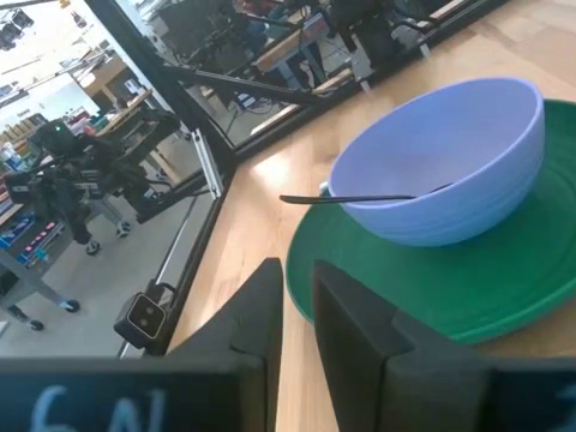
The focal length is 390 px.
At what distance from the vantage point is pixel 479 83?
282 millimetres

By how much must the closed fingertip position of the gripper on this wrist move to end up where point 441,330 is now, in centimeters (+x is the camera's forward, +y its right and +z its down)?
(14.7, 9.4, 5.5)

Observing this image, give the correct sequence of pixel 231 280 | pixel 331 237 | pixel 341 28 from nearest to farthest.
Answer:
pixel 331 237, pixel 231 280, pixel 341 28

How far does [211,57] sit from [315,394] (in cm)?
210.0

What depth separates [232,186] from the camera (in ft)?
2.403

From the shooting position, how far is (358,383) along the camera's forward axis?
75 millimetres

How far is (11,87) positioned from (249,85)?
502.4 centimetres

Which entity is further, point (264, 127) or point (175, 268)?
point (264, 127)

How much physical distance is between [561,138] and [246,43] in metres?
2.094

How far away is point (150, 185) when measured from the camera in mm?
897

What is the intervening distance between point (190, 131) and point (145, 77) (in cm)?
12.6

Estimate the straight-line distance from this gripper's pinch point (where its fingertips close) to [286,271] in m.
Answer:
0.245

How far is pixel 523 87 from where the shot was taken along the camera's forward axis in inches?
9.79

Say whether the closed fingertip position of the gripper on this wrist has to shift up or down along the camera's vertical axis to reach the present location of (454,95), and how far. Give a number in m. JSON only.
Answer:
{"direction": "up", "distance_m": 0.109}

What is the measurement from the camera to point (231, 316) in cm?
7.0

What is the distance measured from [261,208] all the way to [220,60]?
178.5 centimetres

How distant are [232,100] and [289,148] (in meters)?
0.164

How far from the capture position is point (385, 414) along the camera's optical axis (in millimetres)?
63

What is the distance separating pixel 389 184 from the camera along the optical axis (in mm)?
337

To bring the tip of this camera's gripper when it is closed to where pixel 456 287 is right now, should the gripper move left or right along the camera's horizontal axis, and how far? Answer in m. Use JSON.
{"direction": "right", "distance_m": 0.112}

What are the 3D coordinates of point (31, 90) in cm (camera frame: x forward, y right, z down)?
(448.7, -309.1, -151.4)

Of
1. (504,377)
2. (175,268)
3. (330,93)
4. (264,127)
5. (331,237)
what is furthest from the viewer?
(264,127)

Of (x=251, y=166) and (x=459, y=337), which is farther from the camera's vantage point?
(x=251, y=166)

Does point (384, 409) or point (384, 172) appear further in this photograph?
point (384, 172)

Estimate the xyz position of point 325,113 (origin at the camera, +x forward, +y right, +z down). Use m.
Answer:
(0.732, 0.069, -0.191)

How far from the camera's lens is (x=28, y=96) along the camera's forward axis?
448.5 centimetres

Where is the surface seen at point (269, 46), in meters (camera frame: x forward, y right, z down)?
(1.988, -0.098, -0.870)
